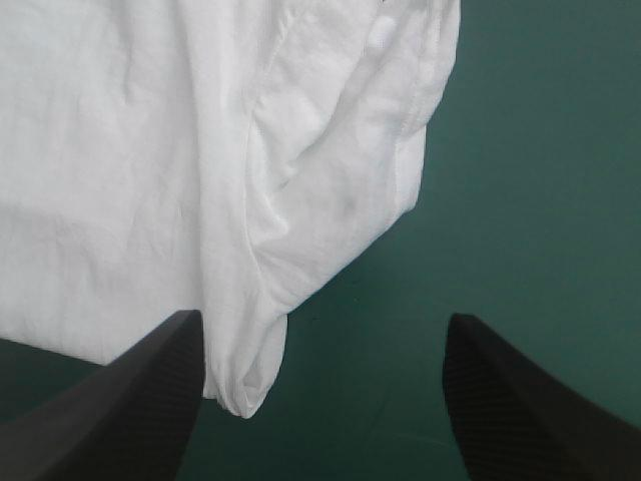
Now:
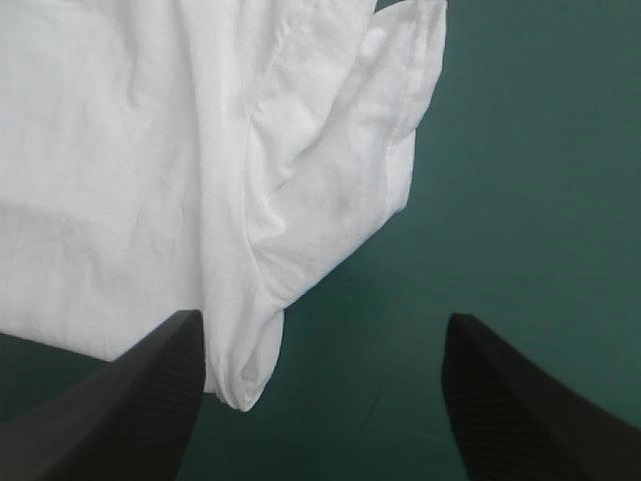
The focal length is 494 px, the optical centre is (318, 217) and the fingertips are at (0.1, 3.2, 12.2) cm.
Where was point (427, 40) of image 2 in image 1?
[439, 30]
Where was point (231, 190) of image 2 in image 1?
[232, 190]
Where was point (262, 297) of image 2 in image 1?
[265, 301]
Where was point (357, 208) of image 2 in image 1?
[364, 209]
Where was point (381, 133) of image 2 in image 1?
[390, 129]
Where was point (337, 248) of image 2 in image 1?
[342, 250]
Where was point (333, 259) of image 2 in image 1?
[338, 262]
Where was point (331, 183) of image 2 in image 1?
[336, 183]
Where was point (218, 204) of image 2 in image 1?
[219, 205]
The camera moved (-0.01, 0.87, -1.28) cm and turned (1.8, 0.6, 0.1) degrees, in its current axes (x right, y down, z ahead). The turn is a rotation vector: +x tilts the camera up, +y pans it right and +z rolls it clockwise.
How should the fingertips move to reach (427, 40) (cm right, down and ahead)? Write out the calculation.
Same point in image 1: (439, 30)
Lens distortion: small
With the camera's turn undone = (439, 30) rotated by (-1.8, -0.6, -0.1) degrees = (432, 48)
Parallax in y = 48 - 40 = 8 px, too small to triangulate
Estimated depth: about 28.4 cm
Right of the camera = (x - centre x) * depth / focal length = (427 - 318) * 28.4 / 494 = 6.3 cm
Down from the camera = (y - centre y) * depth / focal length = (40 - 217) * 28.4 / 494 = -10.2 cm
From the fingertips = (right, down, depth) - fingertips = (6.3, -10.2, 28.4) - (0.1, 3.2, 12.2) = (6.2, -13.4, 16.2) cm
Between the fingers? no
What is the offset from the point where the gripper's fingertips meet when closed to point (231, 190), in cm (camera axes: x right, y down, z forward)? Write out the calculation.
Same point in image 1: (232, 190)
Lens distortion: small
With the camera's turn undone = (232, 190) rotated by (-1.8, -0.6, -0.1) degrees = (227, 206)
Parallax in y = 206 - 190 = 16 px
Pixels from centre = 206 - 217 = -11 px
Depth = (focal length * move down - pixels from centre * move ahead) / parallax = (494 * 0.87 - (-11) * (-1.28)) / 16 = (429.78 - 14.08) / 16 = 415.7 / 16 = 26.0 cm
Right of the camera = (x - centre x) * depth / focal length = (231 - 318) * 26.0 / 494 = -4.6 cm
Down from the camera = (y - centre y) * depth / focal length = (190 - 217) * 26.0 / 494 = -1.4 cm
From the fingertips = (right, down, depth) - fingertips = (-4.6, -1.4, 26.0) - (0.1, 3.2, 12.2) = (-4.7, -4.6, 13.8) cm
Between the fingers? no
